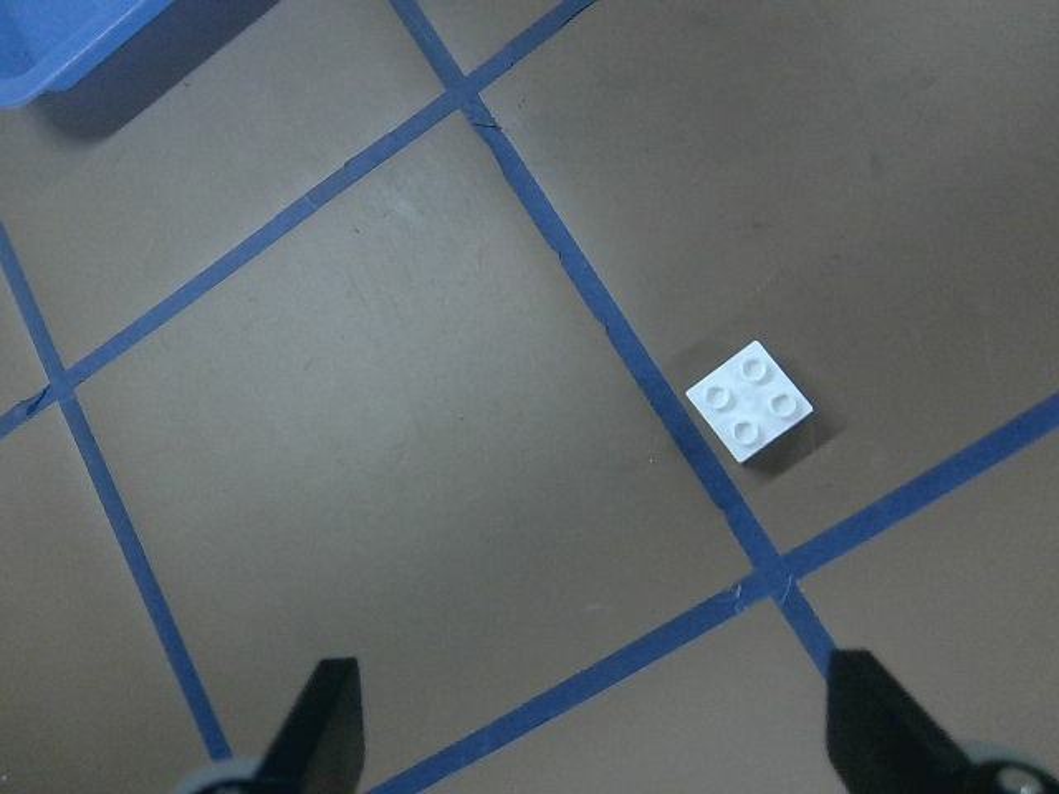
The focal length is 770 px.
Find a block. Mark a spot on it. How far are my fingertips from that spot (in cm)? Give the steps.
Where the fingertips would meet: pixel (589, 674), depth ≈ 16.0 cm
Block: pixel (748, 397), depth ≈ 27.3 cm
Ahead = object depth - fingertip depth = 27.3 - 16.0 = 11.3 cm
Right of the fingertips ≈ 6.5 cm
Down from the fingertips ≈ -5.7 cm
Straight-line distance = sqrt(ahead^2 + right^2 + down^2) = sqrt(11.3^2 + 6.5^2 + (-5.7)^2) = 14.2 cm
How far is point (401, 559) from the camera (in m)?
0.320
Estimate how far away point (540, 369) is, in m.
0.314
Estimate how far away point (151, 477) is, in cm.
35.5
